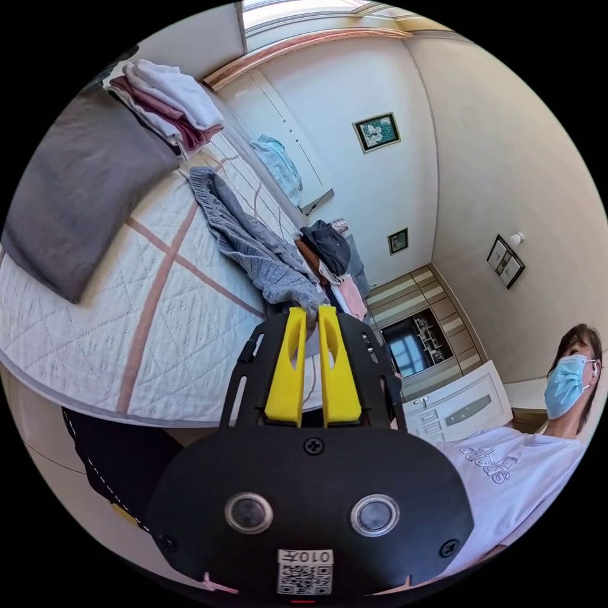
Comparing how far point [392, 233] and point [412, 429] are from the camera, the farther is point [392, 233].
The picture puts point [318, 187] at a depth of 217 cm.
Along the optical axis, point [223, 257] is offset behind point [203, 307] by 7 cm.
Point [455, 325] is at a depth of 338 cm.
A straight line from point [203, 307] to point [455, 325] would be 492 cm long.
